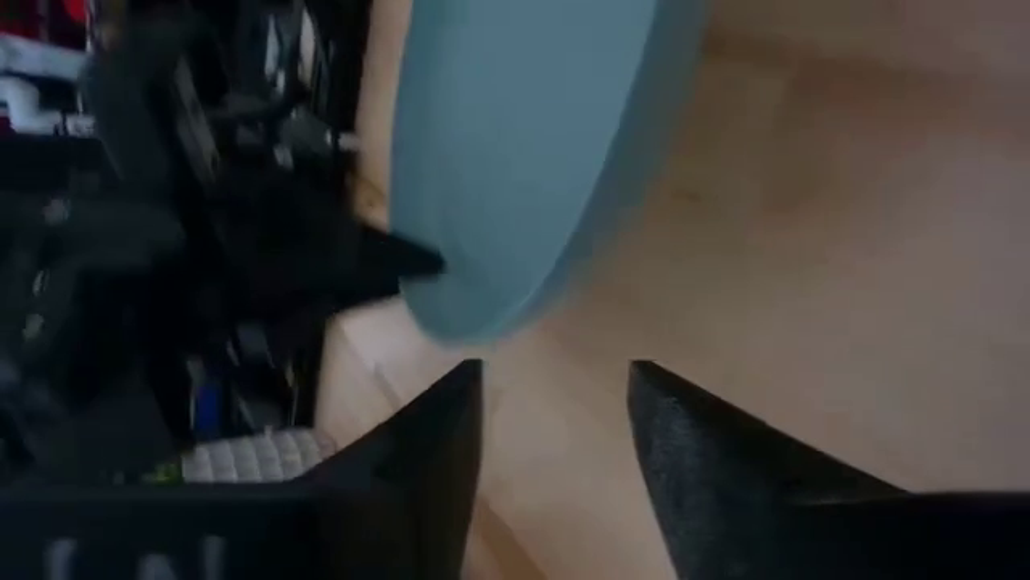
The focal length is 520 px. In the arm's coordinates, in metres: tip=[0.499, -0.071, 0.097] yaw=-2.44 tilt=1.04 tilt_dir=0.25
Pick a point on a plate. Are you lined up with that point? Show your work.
Plate: pixel (515, 147)
Going straight down, the gripper lands at: (807, 361)
Offset right in the image ≈ -0.071 m
Offset up in the image ≈ 0.076 m
Image right, in the arm's axes = (cos(yaw), sin(yaw)) = (cos(-2.44), sin(-2.44)) = (-0.764, -0.645)
Image up, in the arm's axes = (-sin(yaw), cos(yaw)) = (0.645, -0.764)
Move = offset right * image right + offset up * image up = -0.071 * (-0.764, -0.645) + 0.076 * (0.645, -0.764) = (0.103, -0.012) m
Target = tip + move = (0.499, -0.071) + (0.103, -0.012) = (0.602, -0.083) m
Length of the move = sqrt(0.103^2 + (-0.012)^2) = 0.104 m
Lined up (within 0.02 m)? 0.104 >= 0.02, so no
